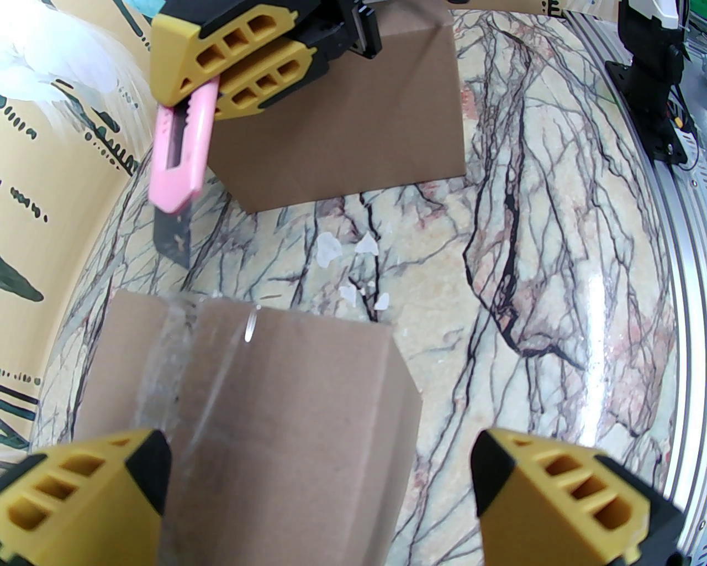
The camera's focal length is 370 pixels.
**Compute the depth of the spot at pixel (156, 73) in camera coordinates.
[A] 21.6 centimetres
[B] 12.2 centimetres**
B

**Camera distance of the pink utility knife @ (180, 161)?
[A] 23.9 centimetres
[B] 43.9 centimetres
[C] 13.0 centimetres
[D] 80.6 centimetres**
C

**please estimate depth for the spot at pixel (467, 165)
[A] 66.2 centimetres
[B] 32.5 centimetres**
B

